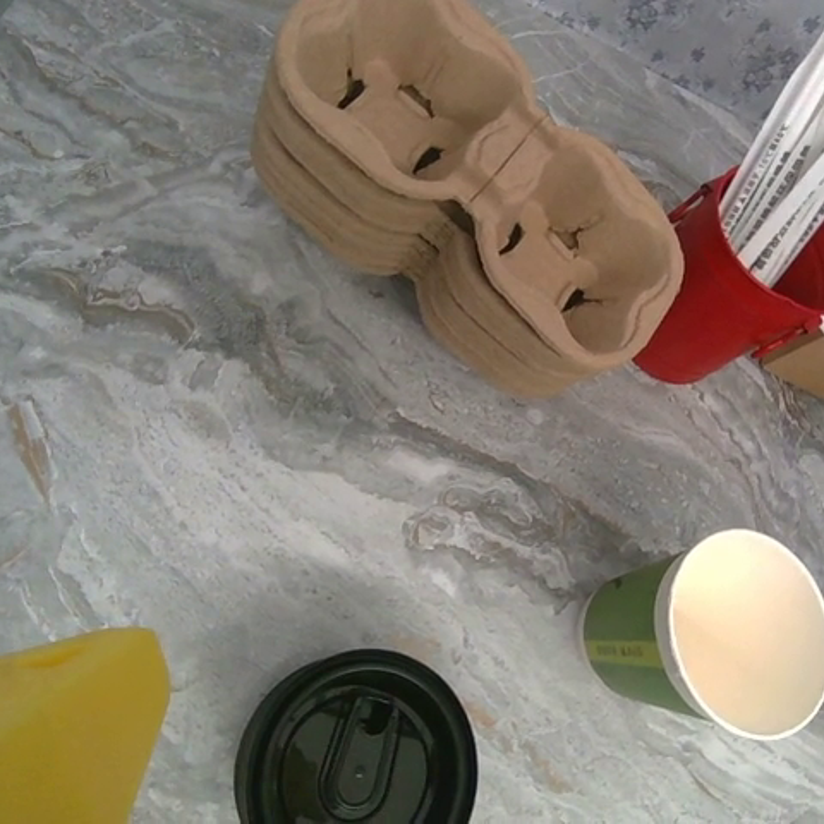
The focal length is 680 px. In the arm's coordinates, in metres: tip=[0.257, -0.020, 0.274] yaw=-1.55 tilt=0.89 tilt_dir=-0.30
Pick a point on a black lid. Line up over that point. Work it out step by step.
Black lid: pixel (356, 747)
Going straight down, the gripper lands at: (314, 677)
Error right in the picture ≈ 0.021 m
Error up in the picture ≈ -0.027 m
Picture right, in the arm's axes = (cos(yaw), sin(yaw)) = (cos(-1.55), sin(-1.55)) = (0.021, -1.000)
Picture up, in the arm's axes = (-sin(yaw), cos(yaw)) = (1.000, 0.021)
Move = error right * picture right + error up * picture up = 0.021 * (0.021, -1.000) + (-0.027) * (1.000, 0.021) = (-0.027, -0.022) m
Goal = tip + move = (0.257, -0.020) + (-0.027, -0.022) = (0.230, -0.042) m
Distance to move = sqrt((-0.027)^2 + (-0.022)^2) = 0.035 m
Lined up before moving (within 0.02 m)? 0.035 >= 0.02, so no
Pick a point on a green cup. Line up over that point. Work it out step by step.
Green cup: pixel (704, 639)
Going straight down, the gripper lands at: (314, 677)
Error right in the picture ≈ 0.186 m
Error up in the picture ≈ 0.018 m
Picture right, in the arm's axes = (cos(yaw), sin(yaw)) = (cos(-1.55), sin(-1.55)) = (0.021, -1.000)
Picture up, in the arm's axes = (-sin(yaw), cos(yaw)) = (1.000, 0.021)
Move = error right * picture right + error up * picture up = 0.186 * (0.021, -1.000) + 0.018 * (1.000, 0.021) = (0.022, -0.186) m
Goal = tip + move = (0.257, -0.020) + (0.022, -0.186) = (0.279, -0.206) m
Distance to move = sqrt(0.022^2 + (-0.186)^2) = 0.187 m
Lined up before moving (within 0.02 m)? 0.187 >= 0.02, so no
